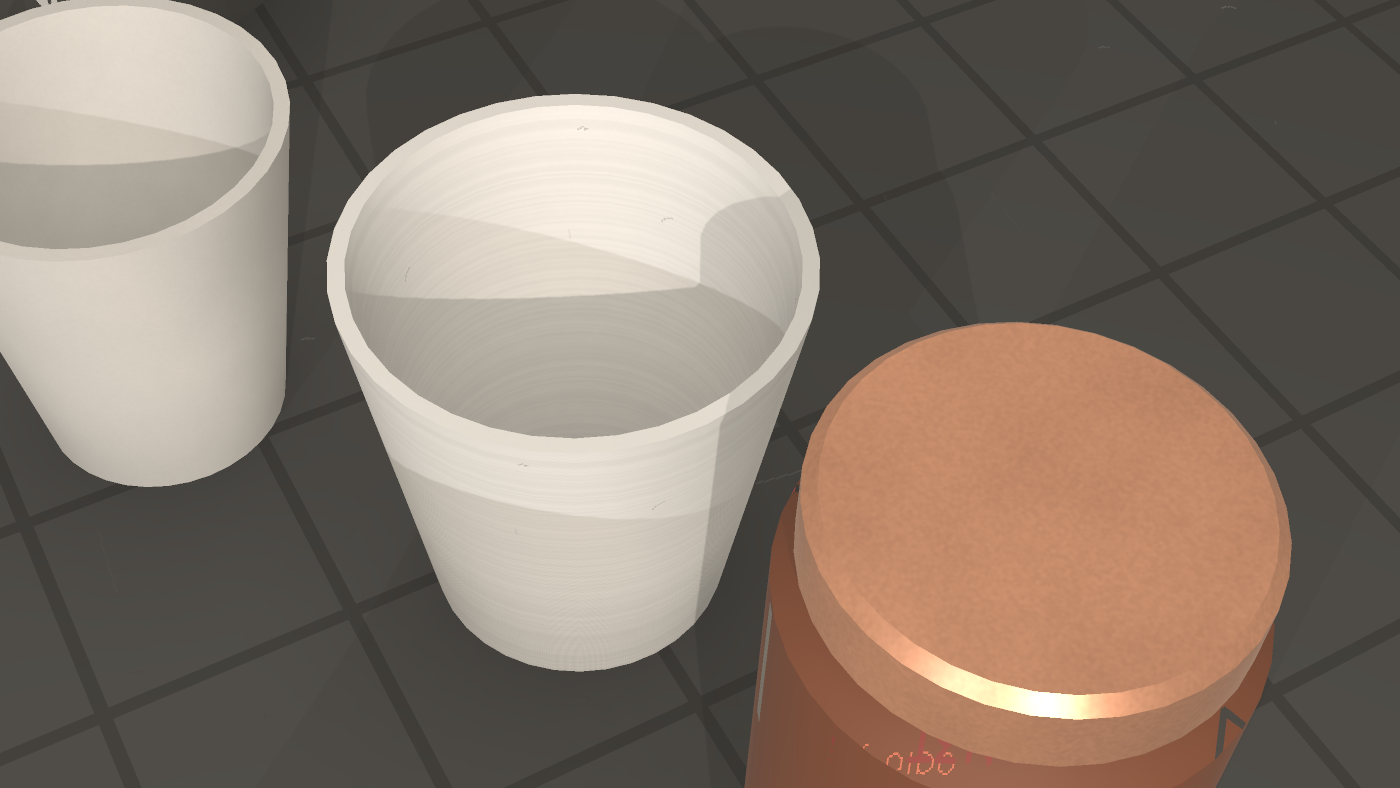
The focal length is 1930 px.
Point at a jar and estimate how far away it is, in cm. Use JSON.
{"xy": [1019, 574], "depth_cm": 23.0}
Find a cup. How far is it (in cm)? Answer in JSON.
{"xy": [121, 165], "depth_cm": 40.2}
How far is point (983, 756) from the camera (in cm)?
23.2
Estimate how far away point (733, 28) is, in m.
0.50
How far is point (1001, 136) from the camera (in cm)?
48.0
